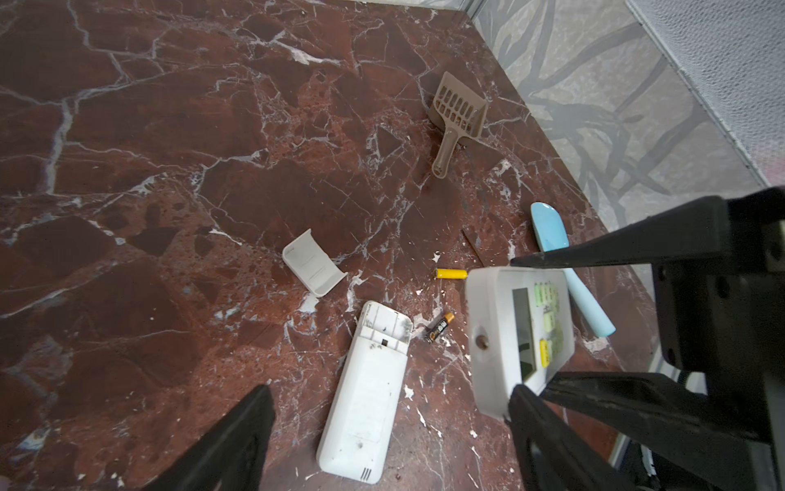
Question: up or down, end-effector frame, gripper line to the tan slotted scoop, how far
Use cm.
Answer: 6.6 up

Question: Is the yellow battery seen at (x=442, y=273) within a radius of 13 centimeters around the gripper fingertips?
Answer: no

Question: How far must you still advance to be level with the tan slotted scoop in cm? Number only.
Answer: 40.8

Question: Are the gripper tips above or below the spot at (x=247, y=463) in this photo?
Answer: above

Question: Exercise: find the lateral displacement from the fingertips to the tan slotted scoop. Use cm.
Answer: 10.8 right

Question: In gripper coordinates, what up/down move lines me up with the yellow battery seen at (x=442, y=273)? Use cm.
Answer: 8.5 down

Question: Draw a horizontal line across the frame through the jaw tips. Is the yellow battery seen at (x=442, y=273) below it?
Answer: no

